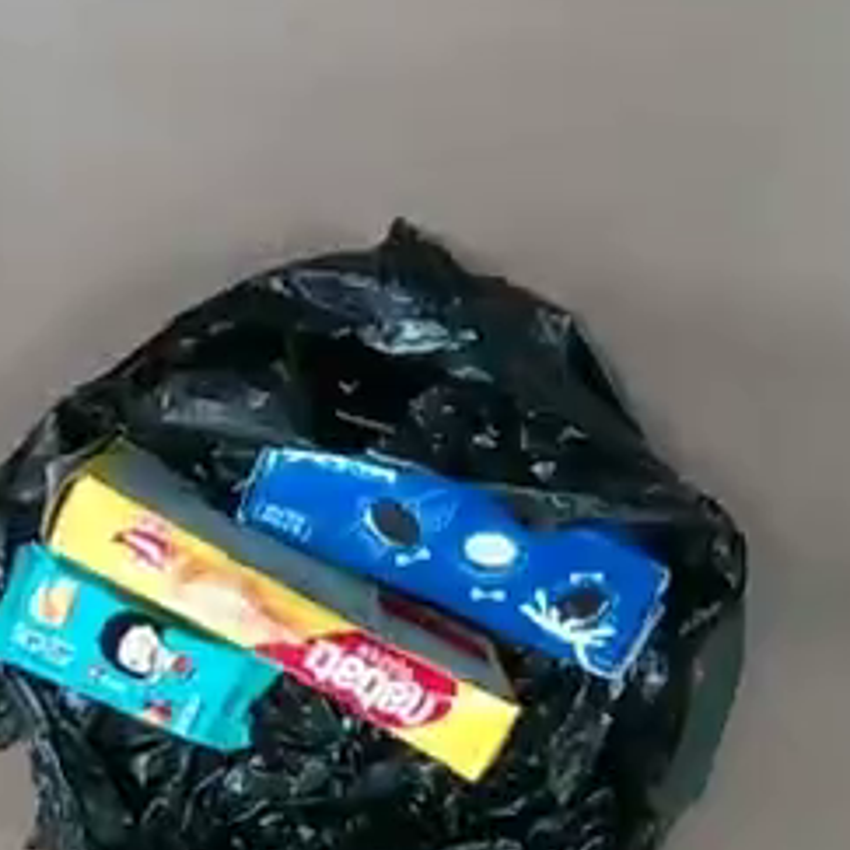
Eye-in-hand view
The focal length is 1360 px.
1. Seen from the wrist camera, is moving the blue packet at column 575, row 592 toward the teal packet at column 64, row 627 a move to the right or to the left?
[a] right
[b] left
b
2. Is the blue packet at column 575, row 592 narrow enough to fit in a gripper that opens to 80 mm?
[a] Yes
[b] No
a
